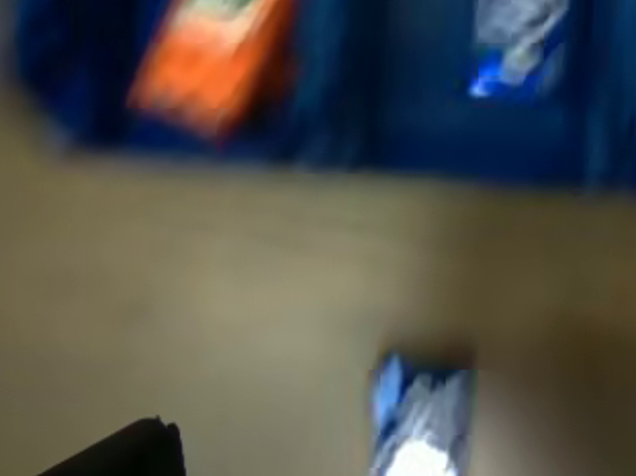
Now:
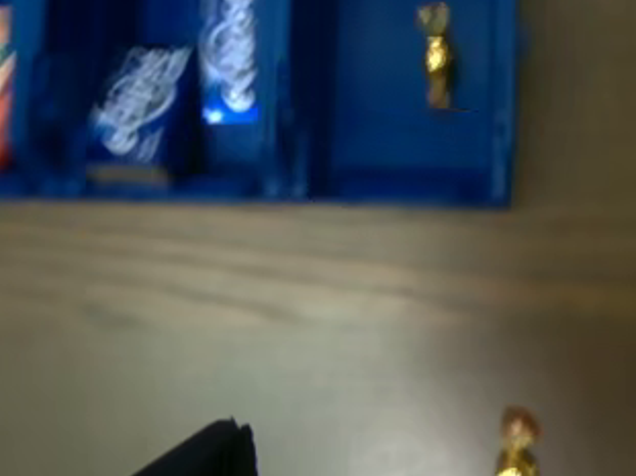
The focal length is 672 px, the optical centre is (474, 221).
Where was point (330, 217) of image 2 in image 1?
[615, 201]
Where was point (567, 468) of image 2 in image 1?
out of view
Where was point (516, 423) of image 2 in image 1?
out of view
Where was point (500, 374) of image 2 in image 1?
out of view
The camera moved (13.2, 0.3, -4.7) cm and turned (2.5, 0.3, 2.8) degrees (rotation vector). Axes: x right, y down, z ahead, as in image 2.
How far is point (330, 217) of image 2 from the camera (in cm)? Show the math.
Match in image 1: (615, 201)
Lens distortion: small
With the camera's turn undone = (615, 201) rotated by (-2.5, -0.3, -2.8) degrees = (611, 224)
Shift in x = 611 − 330 = 281 px
Pixels from centre = 611 − 474 = 137 px
Depth = (focal length × move right − pixels from centre × move ahead) ÷ shift = (672 × 13.2 − 137 × (-4.7)) ÷ 281 = (8870.4 − (-643.9)) ÷ 281 = 9514.3 ÷ 281 = 33.9 cm
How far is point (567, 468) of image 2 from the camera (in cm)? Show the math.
Match in image 1: out of view, so can't triangulate
Estimated depth ≈ 32.7 cm
